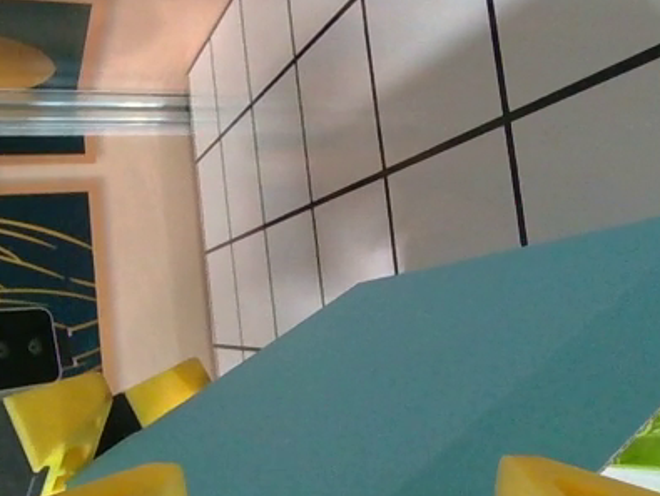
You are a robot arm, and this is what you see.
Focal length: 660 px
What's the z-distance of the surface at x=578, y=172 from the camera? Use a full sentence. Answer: Relative to the camera, the surface at x=578, y=172 sits at a depth of 22.7 cm.
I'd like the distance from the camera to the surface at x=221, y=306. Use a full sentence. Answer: The distance between the lens and the surface at x=221, y=306 is 66.8 cm.
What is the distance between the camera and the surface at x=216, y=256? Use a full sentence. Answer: The range from the camera to the surface at x=216, y=256 is 67.5 cm.
